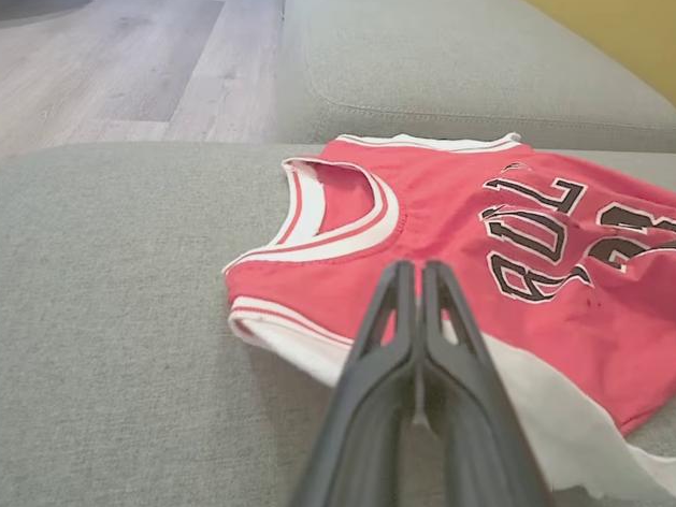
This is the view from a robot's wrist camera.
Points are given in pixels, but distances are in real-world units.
How far are point (447, 29) and point (71, 225) from each other? Reply in plain English. -> It's about 631 millimetres.
What distance is point (650, 271) from the camera at? Reply in plain English. -> About 264 millimetres.
Not the pixel distance, the real one: how far is point (665, 237) from point (650, 271)? Reply in plain English. -> It comes to 47 millimetres.
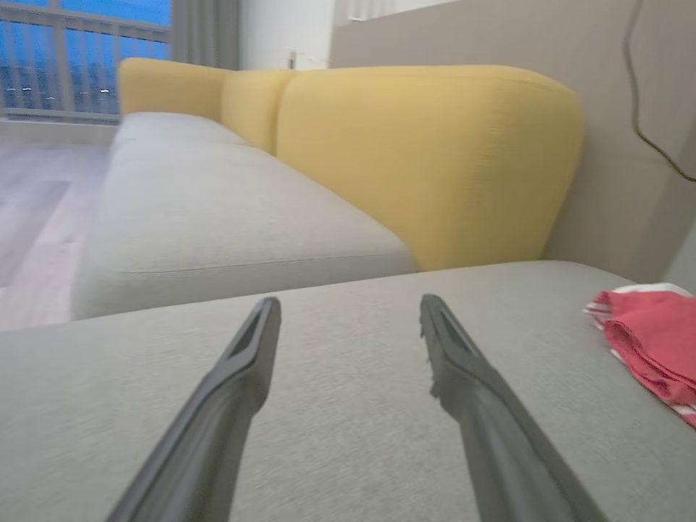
How far are the garment at (695, 349) and the beige wall at (644, 72) from each other? Reply in plain English. -> It's about 568 millimetres.
What distance is point (43, 346) from the camera at? Reply in plain English. -> About 275 millimetres.
Not the pixel distance, the real one: how far is point (167, 193) from point (664, 494)? Reply in plain English. -> It comes to 773 millimetres.
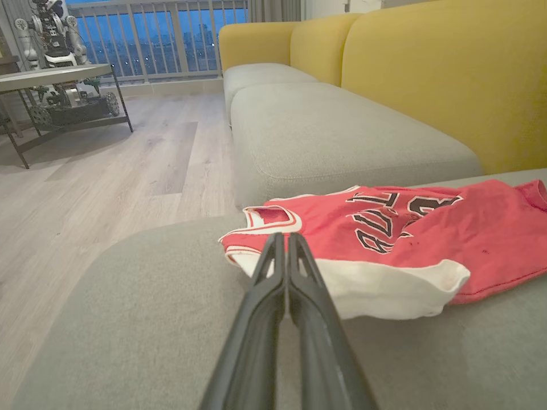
How far are the garment at (490, 238) and the yellow backrest at (461, 74) from each other? Reply in plain English. -> It's about 643 millimetres.
What distance is the garment at (490, 238) from the camera at? Reply in plain English. -> About 282 millimetres.
Not the pixel distance, the real one: how far is point (76, 247) from point (125, 375)? Reply in plain English. -> It comes to 920 millimetres.
